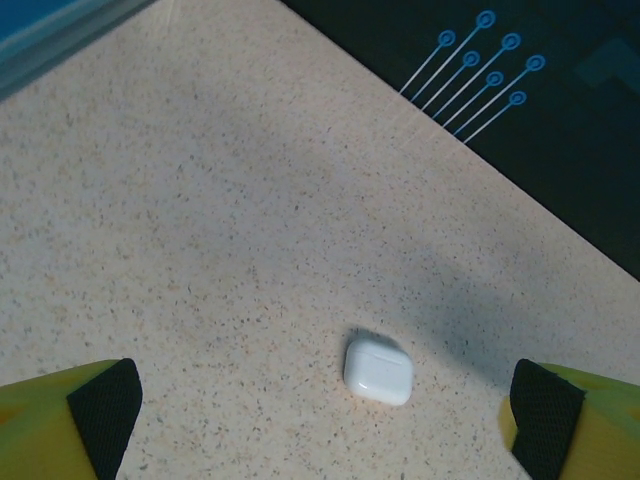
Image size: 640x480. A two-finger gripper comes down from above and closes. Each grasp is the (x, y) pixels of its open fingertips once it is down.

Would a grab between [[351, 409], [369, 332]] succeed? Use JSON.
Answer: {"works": true}

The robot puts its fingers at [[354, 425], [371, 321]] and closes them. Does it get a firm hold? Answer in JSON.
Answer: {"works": true}

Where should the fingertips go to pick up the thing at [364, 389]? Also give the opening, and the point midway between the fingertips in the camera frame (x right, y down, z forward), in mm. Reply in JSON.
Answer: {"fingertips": [[369, 416], [377, 335]], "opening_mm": 65, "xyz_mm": [43, 109, 314]}

